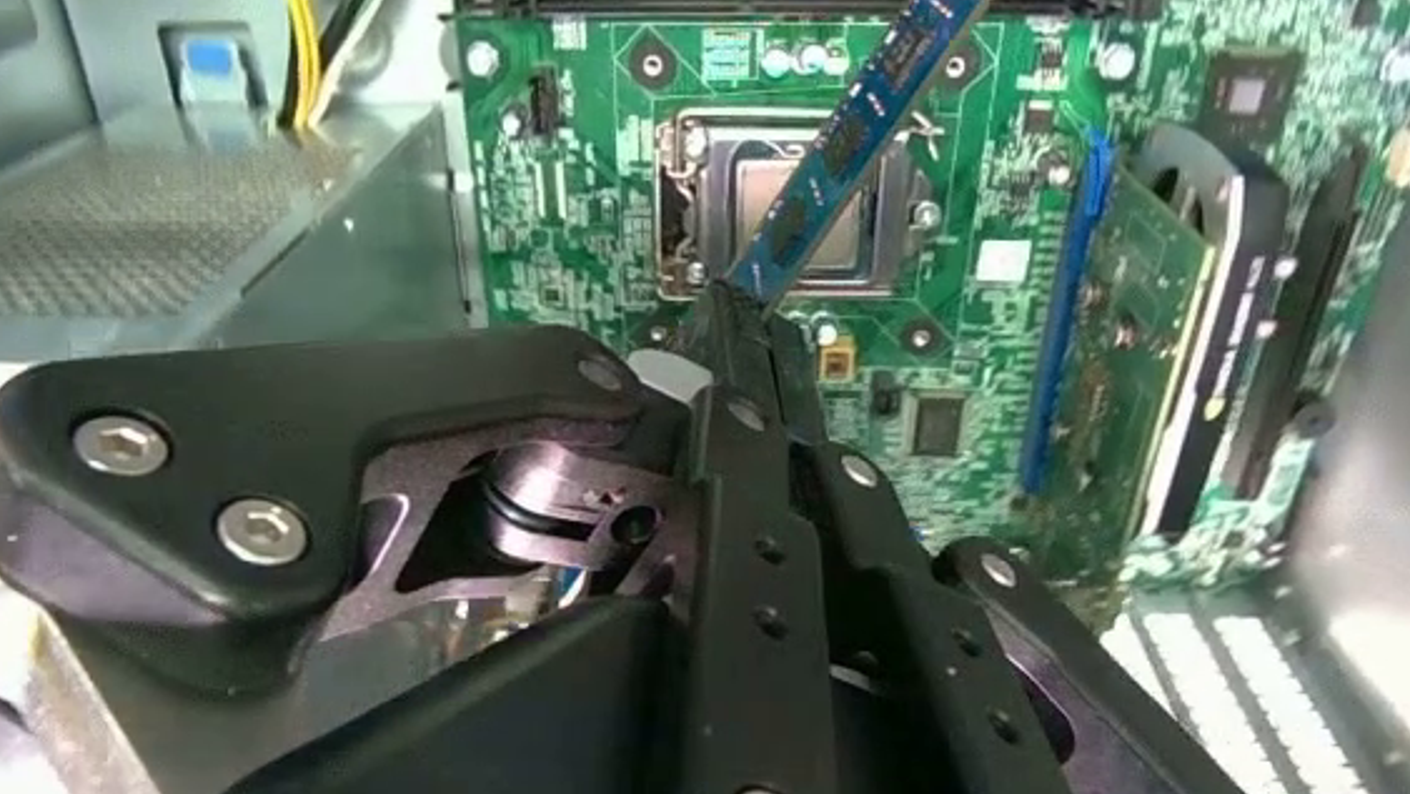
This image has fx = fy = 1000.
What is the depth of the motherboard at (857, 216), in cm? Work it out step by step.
Physical size ≈ 24.4 cm
Opposite edges: (477, 216), (1398, 216)
Size in pixels = 1398 - 477 = 921 px
Distance from the camera = focal length * physical size / size in pixels = 1000 * 24.4 / 921 = 26.5 cm
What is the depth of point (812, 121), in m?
0.252
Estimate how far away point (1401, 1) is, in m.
0.230
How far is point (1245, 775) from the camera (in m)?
0.259
